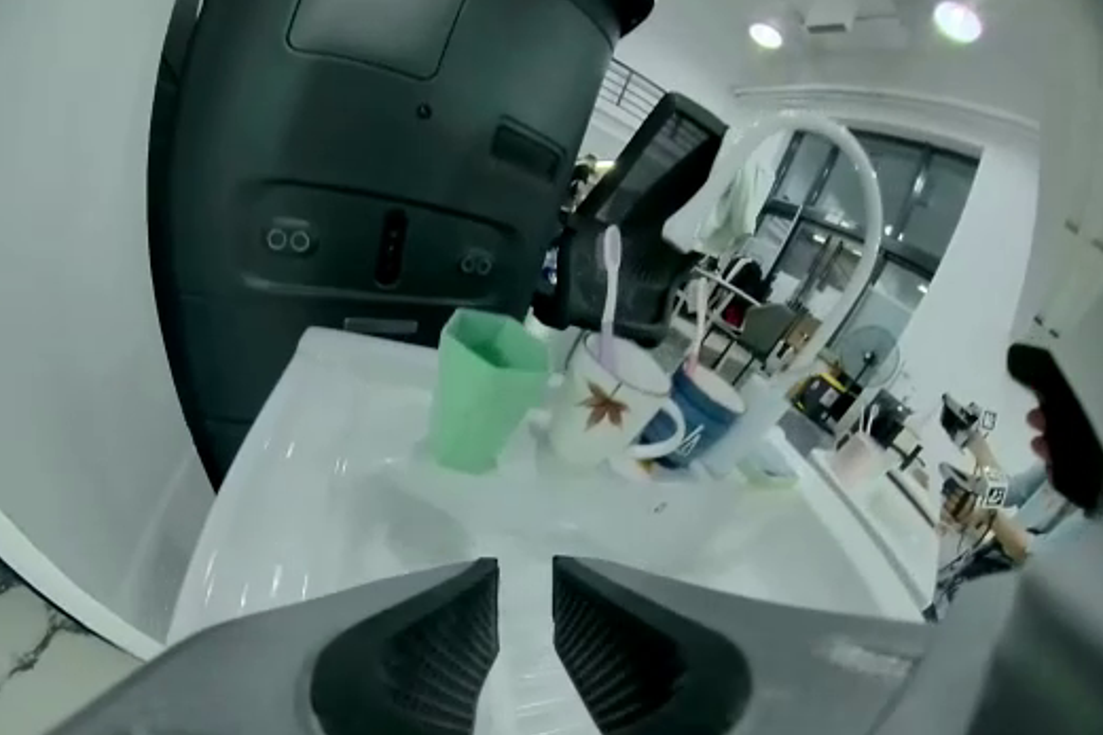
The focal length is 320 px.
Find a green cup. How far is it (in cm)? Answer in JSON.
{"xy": [490, 390], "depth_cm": 16.7}
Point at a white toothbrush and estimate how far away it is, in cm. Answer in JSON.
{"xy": [610, 278], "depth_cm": 24.1}
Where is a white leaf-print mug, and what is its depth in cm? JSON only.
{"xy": [604, 395], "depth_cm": 21.3}
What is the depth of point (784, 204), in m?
4.106
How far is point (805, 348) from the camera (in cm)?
28.3
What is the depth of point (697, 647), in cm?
4.9
